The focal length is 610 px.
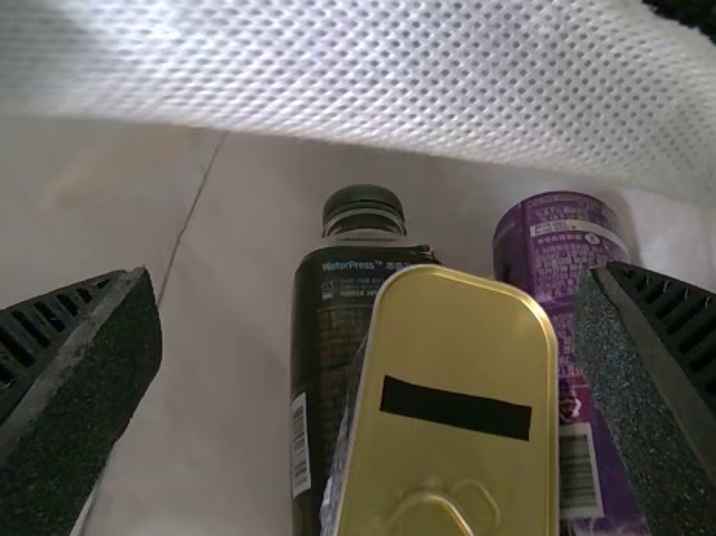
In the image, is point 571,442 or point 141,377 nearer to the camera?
point 141,377

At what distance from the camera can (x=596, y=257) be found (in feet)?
0.736

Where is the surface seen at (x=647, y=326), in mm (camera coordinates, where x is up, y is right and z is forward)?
(-9, 44, 89)

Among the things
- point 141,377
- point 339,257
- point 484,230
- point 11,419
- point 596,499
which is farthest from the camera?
point 484,230

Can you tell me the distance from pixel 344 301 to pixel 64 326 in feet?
0.474

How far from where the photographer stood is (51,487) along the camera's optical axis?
8.2cm

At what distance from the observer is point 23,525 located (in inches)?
3.00

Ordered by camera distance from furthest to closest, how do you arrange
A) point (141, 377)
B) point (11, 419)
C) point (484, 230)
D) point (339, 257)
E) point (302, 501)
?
1. point (484, 230)
2. point (339, 257)
3. point (302, 501)
4. point (141, 377)
5. point (11, 419)

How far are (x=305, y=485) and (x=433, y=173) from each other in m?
0.187

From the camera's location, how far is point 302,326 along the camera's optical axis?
24.6cm

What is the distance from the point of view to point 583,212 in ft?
0.796

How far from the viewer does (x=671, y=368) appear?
3.13 inches

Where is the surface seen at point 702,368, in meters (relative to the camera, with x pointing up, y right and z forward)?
(-0.014, 0.047, 0.079)

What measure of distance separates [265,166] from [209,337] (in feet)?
0.322

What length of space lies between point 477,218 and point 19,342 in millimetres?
253

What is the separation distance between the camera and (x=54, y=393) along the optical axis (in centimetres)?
8.3

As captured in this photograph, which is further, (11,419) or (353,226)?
(353,226)

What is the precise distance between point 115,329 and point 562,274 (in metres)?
0.164

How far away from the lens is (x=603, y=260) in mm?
224

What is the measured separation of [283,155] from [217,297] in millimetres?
89

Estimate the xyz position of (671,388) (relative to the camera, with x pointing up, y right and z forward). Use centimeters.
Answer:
(-1.6, 4.1, 7.6)

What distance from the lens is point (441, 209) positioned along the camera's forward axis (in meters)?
0.323

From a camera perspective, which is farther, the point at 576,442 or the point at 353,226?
the point at 353,226
